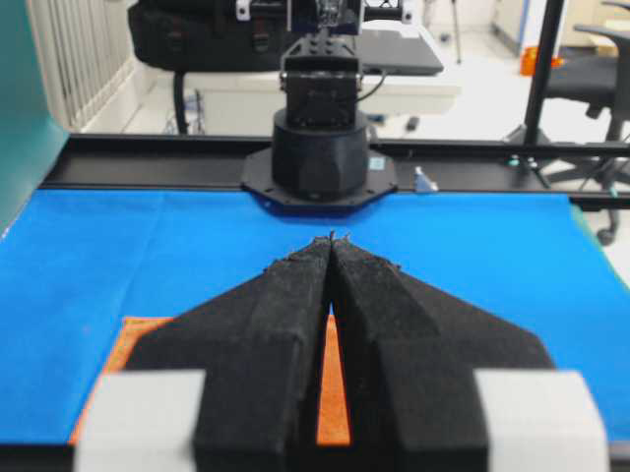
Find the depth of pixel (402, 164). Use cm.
91.3cm
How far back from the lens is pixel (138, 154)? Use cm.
94.2cm
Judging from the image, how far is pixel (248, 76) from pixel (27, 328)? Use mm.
898mm
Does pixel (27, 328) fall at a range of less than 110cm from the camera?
yes
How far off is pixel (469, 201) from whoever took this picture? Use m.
0.814m
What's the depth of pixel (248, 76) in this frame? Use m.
1.363m
